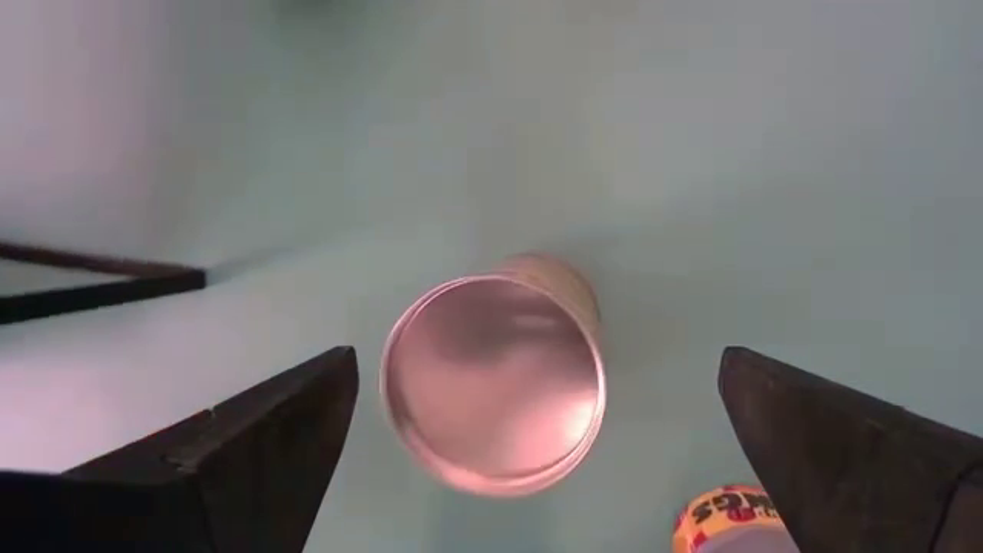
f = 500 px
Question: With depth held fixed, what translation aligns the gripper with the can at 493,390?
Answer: left: 0.4 inches; down: 1.3 inches

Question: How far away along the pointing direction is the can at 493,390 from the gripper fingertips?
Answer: 1.7 inches

